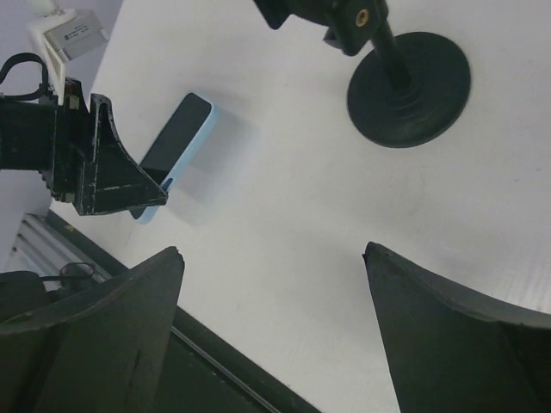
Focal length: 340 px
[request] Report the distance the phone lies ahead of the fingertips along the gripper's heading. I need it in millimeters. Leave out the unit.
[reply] 215
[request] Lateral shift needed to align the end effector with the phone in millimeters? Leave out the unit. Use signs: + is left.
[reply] 85
